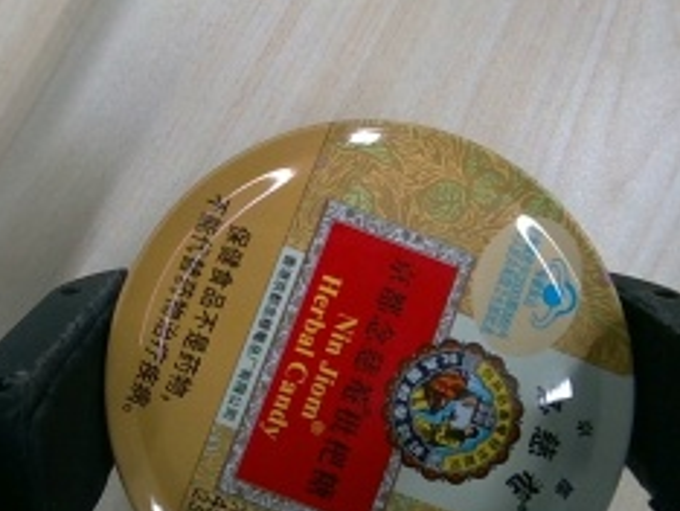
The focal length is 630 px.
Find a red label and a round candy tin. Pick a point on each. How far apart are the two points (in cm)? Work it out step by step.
Red label: pixel (318, 454), depth ~ 7.7 cm
Round candy tin: pixel (367, 375), depth ~ 7.7 cm
Offset in the image plane ~ 1.1 cm
Depth offset = 7.7 - 7.7 = 0.0 cm
Distance = sqrt(offset in the image plane**2 + depth offset**2) = sqrt(1.1**2 + 0.0**2) = 1.1 cm
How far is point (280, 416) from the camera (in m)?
0.077
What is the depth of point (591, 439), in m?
0.077
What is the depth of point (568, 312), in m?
0.078
